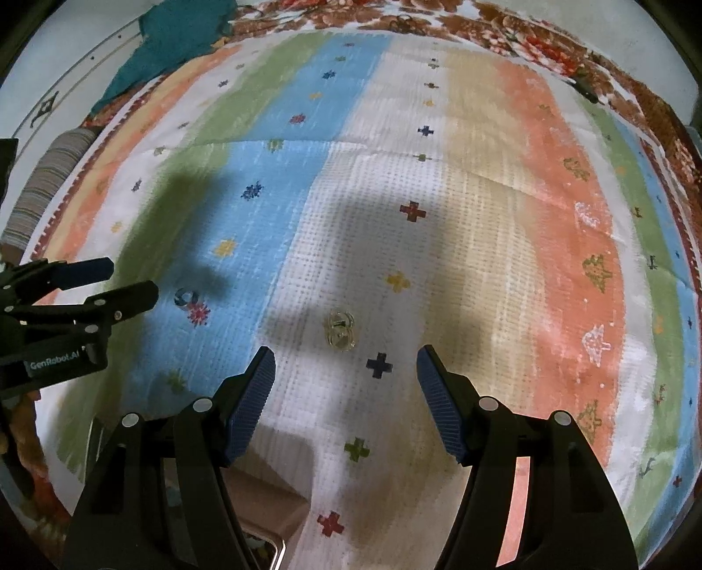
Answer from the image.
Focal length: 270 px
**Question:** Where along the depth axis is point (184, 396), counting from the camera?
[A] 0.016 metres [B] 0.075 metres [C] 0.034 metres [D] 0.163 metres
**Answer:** [D] 0.163 metres

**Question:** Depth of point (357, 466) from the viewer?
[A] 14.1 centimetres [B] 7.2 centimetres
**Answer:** [A] 14.1 centimetres

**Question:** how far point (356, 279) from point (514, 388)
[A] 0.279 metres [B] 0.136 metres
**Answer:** [B] 0.136 metres

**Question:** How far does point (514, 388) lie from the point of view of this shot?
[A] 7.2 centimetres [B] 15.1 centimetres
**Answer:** [B] 15.1 centimetres

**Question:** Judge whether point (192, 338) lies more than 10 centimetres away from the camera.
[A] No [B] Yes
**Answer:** [B] Yes

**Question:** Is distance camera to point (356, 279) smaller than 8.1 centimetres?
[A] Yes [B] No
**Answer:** [B] No

